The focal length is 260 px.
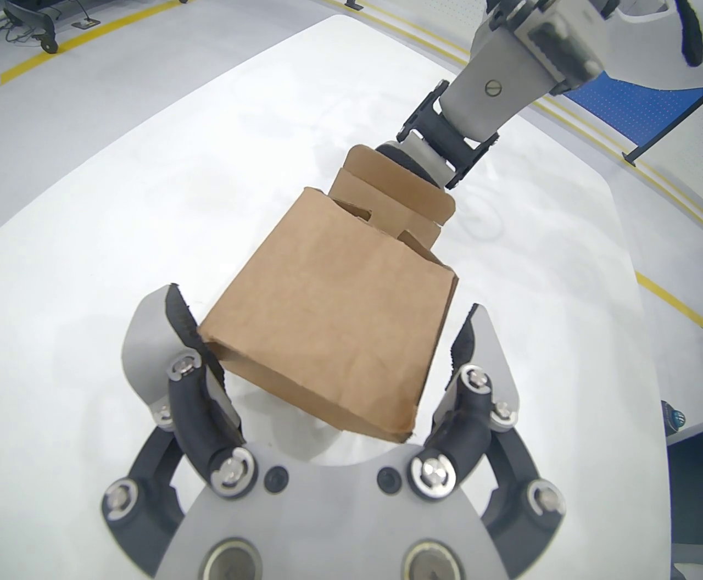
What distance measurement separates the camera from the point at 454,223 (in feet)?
0.895

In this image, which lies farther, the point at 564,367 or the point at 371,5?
the point at 371,5

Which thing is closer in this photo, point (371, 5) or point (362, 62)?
point (362, 62)

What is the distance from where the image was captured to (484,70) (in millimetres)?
123

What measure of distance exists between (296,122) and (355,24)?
13.37 inches

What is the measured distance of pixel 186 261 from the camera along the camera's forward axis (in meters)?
0.175

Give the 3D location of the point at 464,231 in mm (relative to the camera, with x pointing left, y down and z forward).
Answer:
(-134, -66, 272)

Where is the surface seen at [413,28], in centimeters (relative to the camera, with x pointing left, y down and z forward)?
(-68.1, -234.5, 216.7)

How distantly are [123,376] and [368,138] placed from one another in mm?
311

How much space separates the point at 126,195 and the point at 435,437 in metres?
0.239

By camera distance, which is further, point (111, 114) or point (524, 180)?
point (111, 114)

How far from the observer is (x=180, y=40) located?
1.339 meters

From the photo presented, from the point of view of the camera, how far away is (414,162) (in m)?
0.163

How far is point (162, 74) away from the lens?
1172 mm

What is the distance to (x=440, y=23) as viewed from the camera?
6.781ft

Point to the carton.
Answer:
[341, 275]

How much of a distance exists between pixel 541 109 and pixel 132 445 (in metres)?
3.297

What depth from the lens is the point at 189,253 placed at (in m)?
0.178
